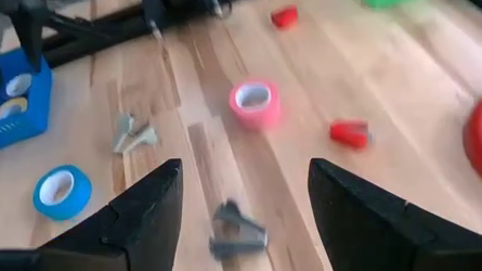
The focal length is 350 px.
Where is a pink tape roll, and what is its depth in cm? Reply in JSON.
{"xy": [252, 100], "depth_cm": 44.9}
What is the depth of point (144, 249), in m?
0.07
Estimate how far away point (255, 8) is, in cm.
57.2
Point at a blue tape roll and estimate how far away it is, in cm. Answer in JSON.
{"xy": [63, 188], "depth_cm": 43.2}
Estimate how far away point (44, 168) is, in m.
0.47
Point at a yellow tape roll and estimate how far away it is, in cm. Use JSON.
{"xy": [14, 106], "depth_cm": 51.9}
